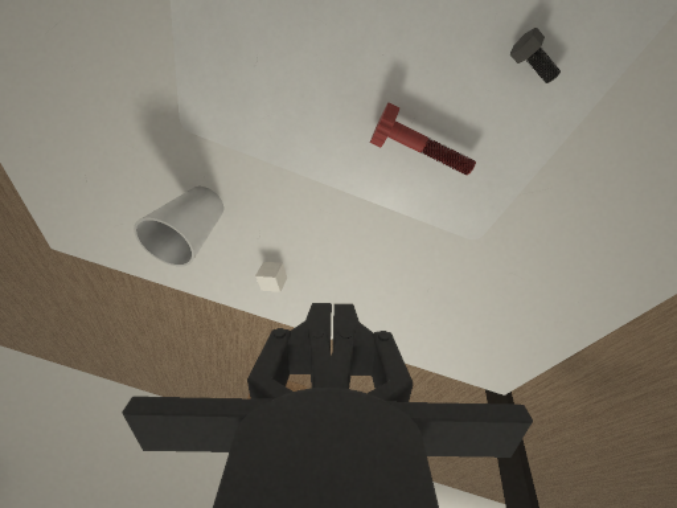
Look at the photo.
fingers to the bolt at pixel 534,54 forward along the tool axis:
16.6 cm
fingers to the cup at pixel 187,220 forward along the tool axis:
20.3 cm
fingers to the bolt at pixel 418,142 forward along the tool axis:
18.2 cm
